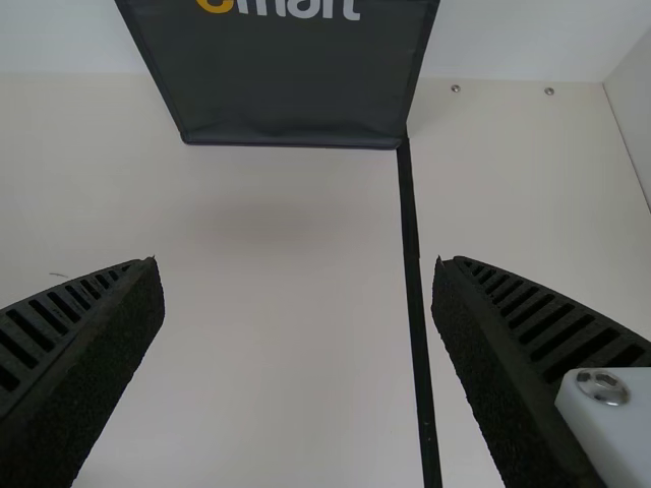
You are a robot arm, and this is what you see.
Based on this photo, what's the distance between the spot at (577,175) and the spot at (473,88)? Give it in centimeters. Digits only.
19.3
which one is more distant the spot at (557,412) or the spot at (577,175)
spot at (577,175)
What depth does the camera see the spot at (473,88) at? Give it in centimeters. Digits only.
59.6
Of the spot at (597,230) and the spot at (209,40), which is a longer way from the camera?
spot at (597,230)
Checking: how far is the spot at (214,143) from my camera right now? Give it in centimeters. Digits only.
53.5
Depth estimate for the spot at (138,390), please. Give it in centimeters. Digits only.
40.7
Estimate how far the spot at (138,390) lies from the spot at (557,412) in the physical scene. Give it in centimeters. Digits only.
43.2
